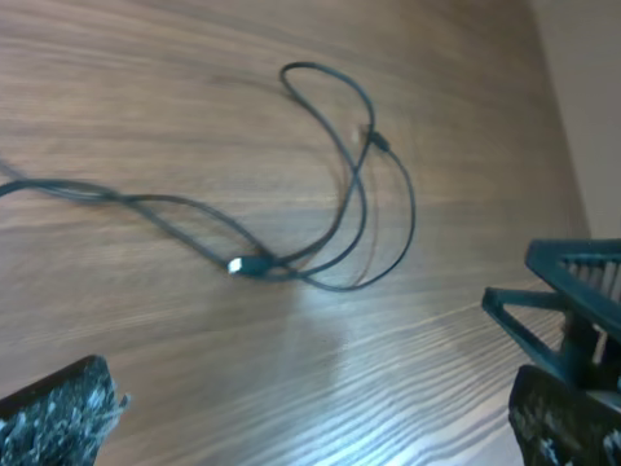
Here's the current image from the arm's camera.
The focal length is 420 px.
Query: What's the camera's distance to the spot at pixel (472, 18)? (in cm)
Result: Approx. 61.3 centimeters
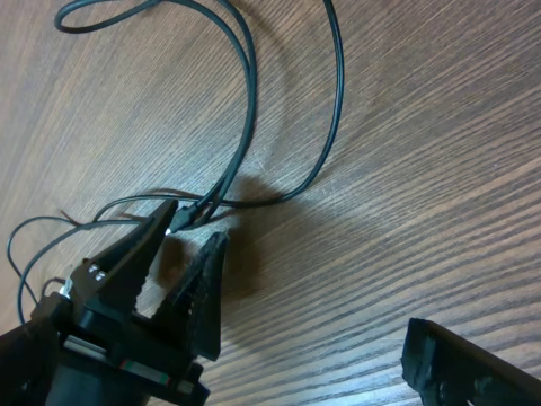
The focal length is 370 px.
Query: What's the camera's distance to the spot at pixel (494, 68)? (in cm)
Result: Approx. 16.4 centimeters
